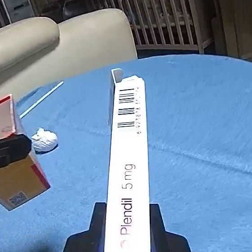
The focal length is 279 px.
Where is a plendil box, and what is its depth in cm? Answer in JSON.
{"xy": [127, 180], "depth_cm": 10.9}
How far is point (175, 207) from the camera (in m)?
0.35
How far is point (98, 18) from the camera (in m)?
1.08
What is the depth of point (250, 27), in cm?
186.5
